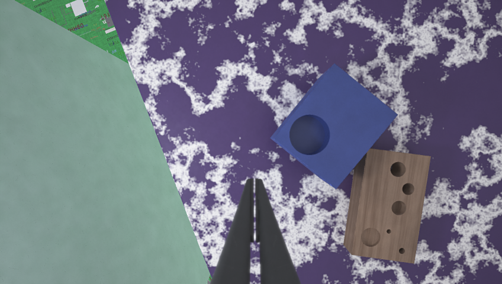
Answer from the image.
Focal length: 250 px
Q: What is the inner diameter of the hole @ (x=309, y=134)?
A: 4 centimeters
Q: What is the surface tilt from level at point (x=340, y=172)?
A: 0°
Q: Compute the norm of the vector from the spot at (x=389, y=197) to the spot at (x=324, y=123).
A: 12 centimeters
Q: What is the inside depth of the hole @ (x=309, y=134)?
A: 2 centimeters
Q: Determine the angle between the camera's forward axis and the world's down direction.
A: 2°
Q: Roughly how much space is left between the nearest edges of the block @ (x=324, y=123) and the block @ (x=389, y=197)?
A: 1 centimeter
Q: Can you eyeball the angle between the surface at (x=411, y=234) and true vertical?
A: 90°
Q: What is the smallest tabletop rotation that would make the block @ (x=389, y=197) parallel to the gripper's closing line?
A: 82°
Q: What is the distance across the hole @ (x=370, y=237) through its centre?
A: 2 centimeters
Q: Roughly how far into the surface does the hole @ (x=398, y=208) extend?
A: 1 centimeter
